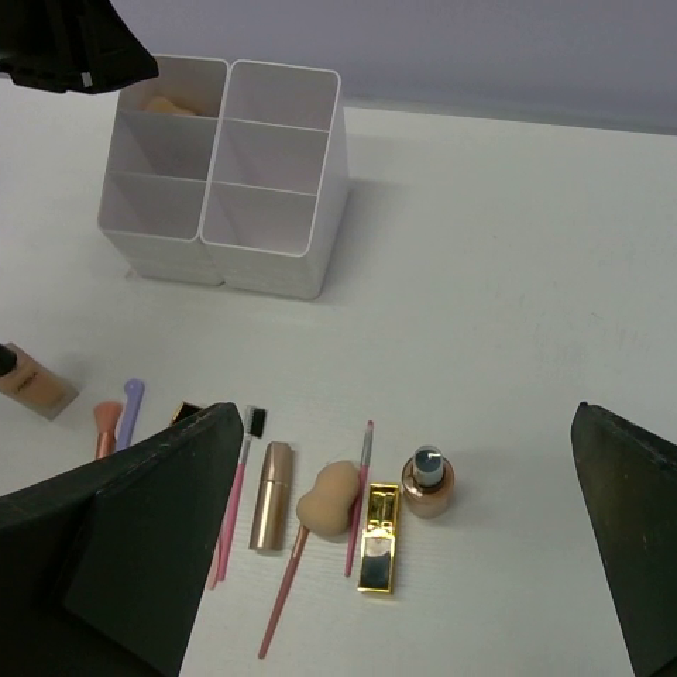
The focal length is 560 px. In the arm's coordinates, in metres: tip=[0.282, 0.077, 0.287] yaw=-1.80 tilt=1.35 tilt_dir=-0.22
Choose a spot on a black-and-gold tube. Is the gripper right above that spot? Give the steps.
Black-and-gold tube: at (377, 553)
Spot straight below the gripper: (417, 555)
Error right in the image ≈ -0.027 m
Error up in the image ≈ -0.001 m
Image right, in the arm's axes = (cos(yaw), sin(yaw)) = (cos(-1.80), sin(-1.80)) = (-0.227, -0.974)
Image up, in the arm's axes = (-sin(yaw), cos(yaw)) = (0.974, -0.227)
Move = error right × image right + error up × image up = -0.027 × (-0.227, -0.974) + (-0.001) × (0.974, -0.227) = (0.005, 0.027) m
Goal = tip + move = (0.282, 0.077) + (0.005, 0.027) = (0.287, 0.104) m
Length of the move = √(0.005² + 0.027²) = 0.027 m
Lined up (within 0.02 m)? 0.027 ≥ 0.02, so no
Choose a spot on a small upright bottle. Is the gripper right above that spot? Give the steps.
Small upright bottle: at (426, 480)
Spot straight below the gripper: (417, 555)
Error right in the image ≈ 0.007 m
Error up in the image ≈ 0.035 m
Image right, in the arm's axes = (cos(yaw), sin(yaw)) = (cos(-1.80), sin(-1.80)) = (-0.227, -0.974)
Image up, in the arm's axes = (-sin(yaw), cos(yaw)) = (0.974, -0.227)
Move = error right × image right + error up × image up = 0.007 × (-0.227, -0.974) + 0.035 × (0.974, -0.227) = (0.033, -0.015) m
Goal = tip + move = (0.282, 0.077) + (0.033, -0.015) = (0.315, 0.062) m
Length of the move = √(0.033² + (-0.015)²) = 0.036 m
Lined up (within 0.02 m)? 0.036 ≥ 0.02, so no
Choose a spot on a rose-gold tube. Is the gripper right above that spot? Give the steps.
Rose-gold tube: at (272, 494)
Spot straight below the gripper: (417, 555)
Error right in the image ≈ -0.106 m
Error up in the image ≈ 0.040 m
Image right, in the arm's axes = (cos(yaw), sin(yaw)) = (cos(-1.80), sin(-1.80)) = (-0.227, -0.974)
Image up, in the arm's axes = (-sin(yaw), cos(yaw)) = (0.974, -0.227)
Move = error right × image right + error up × image up = -0.106 × (-0.227, -0.974) + 0.040 × (0.974, -0.227) = (0.063, 0.094) m
Goal = tip + move = (0.282, 0.077) + (0.063, 0.094) = (0.345, 0.171) m
Length of the move = √(0.063² + 0.094²) = 0.113 m
Lined up (within 0.02 m)? 0.113 ≥ 0.02, so no
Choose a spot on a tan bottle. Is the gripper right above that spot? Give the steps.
Tan bottle: at (20, 378)
Spot straight below the gripper: (417, 555)
Error right in the image ≈ -0.297 m
Error up in the image ≈ 0.116 m
Image right, in the arm's axes = (cos(yaw), sin(yaw)) = (cos(-1.80), sin(-1.80)) = (-0.227, -0.974)
Image up, in the arm's axes = (-sin(yaw), cos(yaw)) = (0.974, -0.227)
Move = error right × image right + error up × image up = -0.297 × (-0.227, -0.974) + 0.116 × (0.974, -0.227) = (0.180, 0.263) m
Goal = tip + move = (0.282, 0.077) + (0.180, 0.263) = (0.462, 0.340) m
Length of the move = √(0.180² + 0.263²) = 0.319 m
Lined up (within 0.02 m)? 0.319 ≥ 0.02, so no
